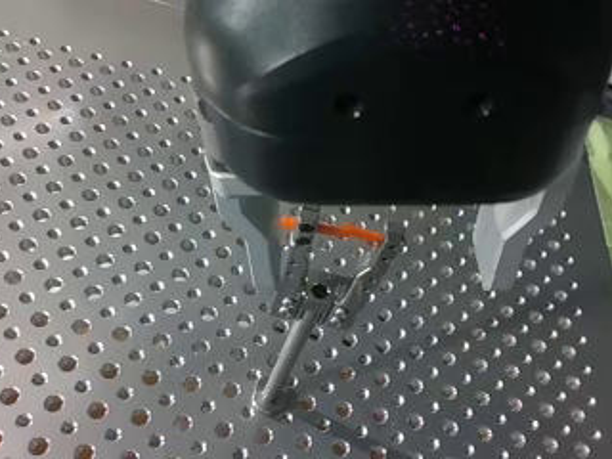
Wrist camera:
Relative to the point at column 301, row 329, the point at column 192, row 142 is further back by 0.160 m.
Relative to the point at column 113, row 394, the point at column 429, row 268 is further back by 0.077 m.
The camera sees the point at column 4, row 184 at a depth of 0.338 m.
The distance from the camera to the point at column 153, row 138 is 0.377 m.
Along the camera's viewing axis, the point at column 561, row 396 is 0.334 m out.
